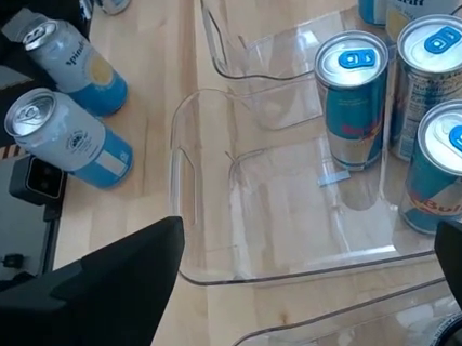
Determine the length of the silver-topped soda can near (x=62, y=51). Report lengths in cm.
Around 12.8 cm
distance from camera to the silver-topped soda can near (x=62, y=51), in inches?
Around 14.4 in
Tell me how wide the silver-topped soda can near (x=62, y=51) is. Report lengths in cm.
Around 5.9 cm
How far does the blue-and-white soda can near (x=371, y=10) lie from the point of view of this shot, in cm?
Around 39.9 cm
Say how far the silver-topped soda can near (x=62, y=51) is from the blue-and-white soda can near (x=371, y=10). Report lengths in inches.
Around 13.4 in
